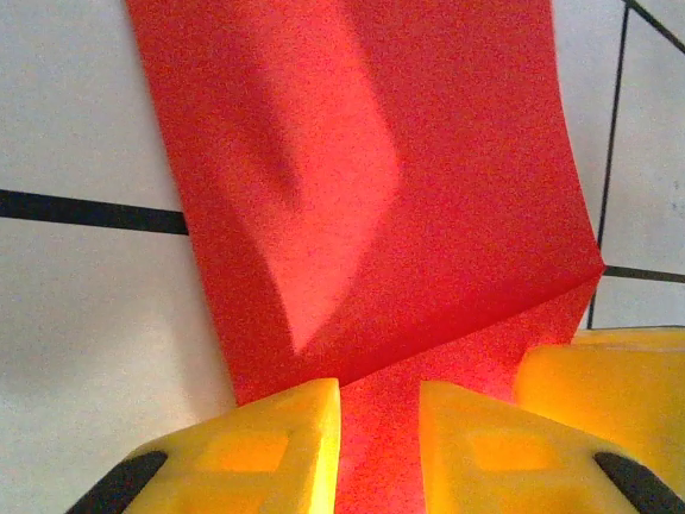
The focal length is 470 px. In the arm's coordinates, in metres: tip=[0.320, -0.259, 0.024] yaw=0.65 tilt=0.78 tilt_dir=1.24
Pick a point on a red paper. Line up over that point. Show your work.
Red paper: at (356, 96)
Spot straight below the gripper: (349, 387)
Error right in the image ≈ 0.002 m
Error up in the image ≈ 0.062 m
Image right, in the arm's axes = (cos(yaw), sin(yaw)) = (cos(0.65), sin(0.65)) = (0.796, 0.605)
Image up, in the arm's axes = (-sin(yaw), cos(yaw)) = (-0.605, 0.796)
Move = error right × image right + error up × image up = 0.002 × (0.796, 0.605) + 0.062 × (-0.605, 0.796) = (-0.036, 0.051) m
Target = tip + move = (0.320, -0.259) + (-0.036, 0.051) = (0.284, -0.208) m
Length of the move = √((-0.036)² + 0.051²) = 0.062 m
Lined up to begin with (within 0.02 m)? 0.062 ≥ 0.02, so no
